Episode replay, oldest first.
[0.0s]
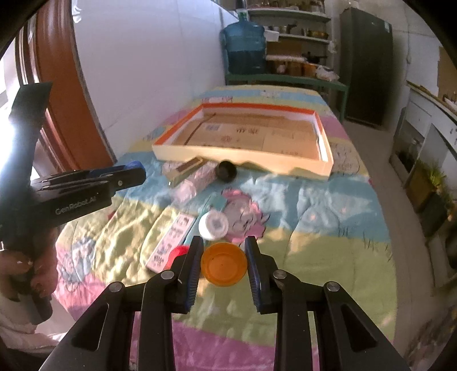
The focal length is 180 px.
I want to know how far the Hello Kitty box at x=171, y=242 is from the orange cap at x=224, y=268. 9.8 centimetres
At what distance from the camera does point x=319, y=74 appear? 80.7 centimetres
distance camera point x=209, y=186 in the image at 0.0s 24.5 centimetres
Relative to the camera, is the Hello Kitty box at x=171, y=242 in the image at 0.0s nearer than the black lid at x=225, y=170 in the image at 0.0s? yes
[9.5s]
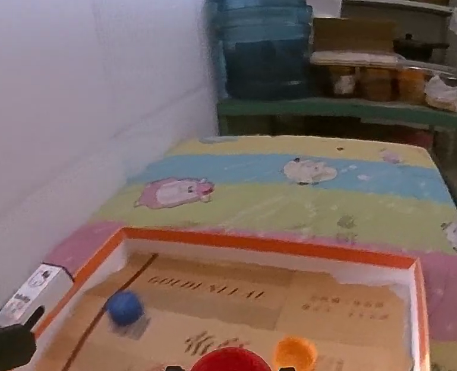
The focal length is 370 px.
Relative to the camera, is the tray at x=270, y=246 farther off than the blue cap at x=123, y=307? yes
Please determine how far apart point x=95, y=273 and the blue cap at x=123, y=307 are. 7.5 centimetres
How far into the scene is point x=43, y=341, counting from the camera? 26.2 centimetres
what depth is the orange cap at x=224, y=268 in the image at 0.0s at 9.9 centimetres
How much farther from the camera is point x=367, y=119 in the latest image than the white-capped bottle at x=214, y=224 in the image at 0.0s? 152.4 centimetres
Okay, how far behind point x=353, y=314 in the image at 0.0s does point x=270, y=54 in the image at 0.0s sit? 82.2 centimetres
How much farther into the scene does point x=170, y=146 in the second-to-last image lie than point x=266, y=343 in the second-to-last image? 16.9 centimetres
